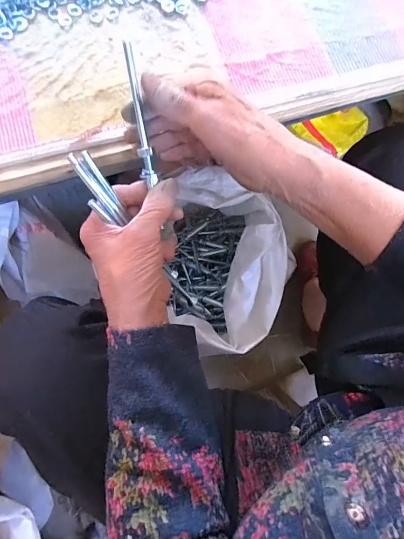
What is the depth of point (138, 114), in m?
0.281
